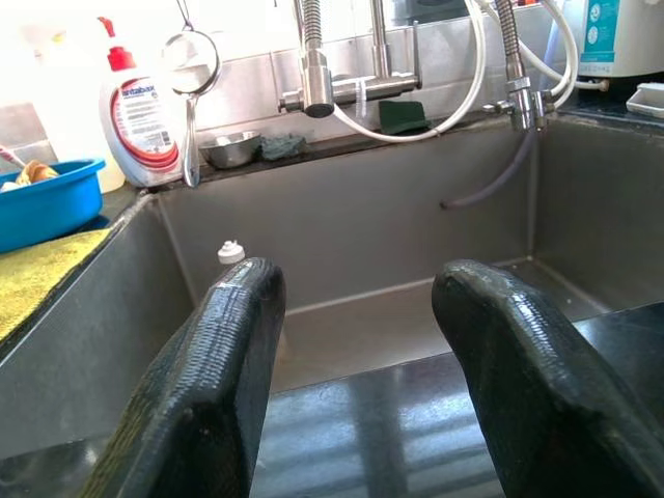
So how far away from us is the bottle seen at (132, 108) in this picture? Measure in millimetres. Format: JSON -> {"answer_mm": 477}
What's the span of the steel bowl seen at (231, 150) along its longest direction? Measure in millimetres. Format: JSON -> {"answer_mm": 72}
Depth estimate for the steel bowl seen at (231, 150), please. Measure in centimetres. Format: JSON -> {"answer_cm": 51.4}
